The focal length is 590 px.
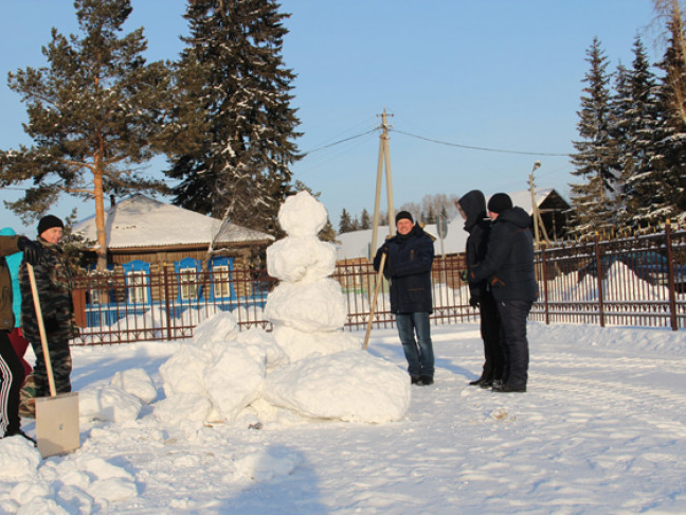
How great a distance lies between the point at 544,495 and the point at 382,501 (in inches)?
31.5

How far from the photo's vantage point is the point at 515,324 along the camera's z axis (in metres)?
5.46

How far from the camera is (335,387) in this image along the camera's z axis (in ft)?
15.3

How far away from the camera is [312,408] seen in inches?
182

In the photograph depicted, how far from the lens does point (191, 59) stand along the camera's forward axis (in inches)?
952

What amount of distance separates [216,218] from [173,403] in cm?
2306

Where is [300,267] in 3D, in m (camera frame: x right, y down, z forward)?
(-0.42, 0.10, 5.78)

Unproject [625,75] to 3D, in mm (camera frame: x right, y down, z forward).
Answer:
(14622, -9414, 30743)

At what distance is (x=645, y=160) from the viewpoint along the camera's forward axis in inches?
1065

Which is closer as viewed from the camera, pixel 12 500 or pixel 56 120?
pixel 12 500

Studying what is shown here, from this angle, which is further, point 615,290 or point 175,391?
point 615,290

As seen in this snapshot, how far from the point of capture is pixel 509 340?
5481 mm

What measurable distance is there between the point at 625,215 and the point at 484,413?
26204 millimetres

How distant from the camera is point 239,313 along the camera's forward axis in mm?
13889

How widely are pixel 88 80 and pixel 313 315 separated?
19.5 m

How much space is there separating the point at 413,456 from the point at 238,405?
67.7 inches

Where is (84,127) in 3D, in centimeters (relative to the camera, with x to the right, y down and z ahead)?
(-935, -468, 2108)

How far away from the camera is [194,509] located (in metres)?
2.94

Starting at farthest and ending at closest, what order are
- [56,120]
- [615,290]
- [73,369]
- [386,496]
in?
1. [56,120]
2. [615,290]
3. [73,369]
4. [386,496]

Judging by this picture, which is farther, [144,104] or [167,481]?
[144,104]

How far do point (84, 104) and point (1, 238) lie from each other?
17787 millimetres

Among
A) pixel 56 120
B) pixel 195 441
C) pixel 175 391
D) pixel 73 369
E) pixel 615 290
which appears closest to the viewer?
pixel 195 441

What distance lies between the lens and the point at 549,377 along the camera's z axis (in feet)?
21.6
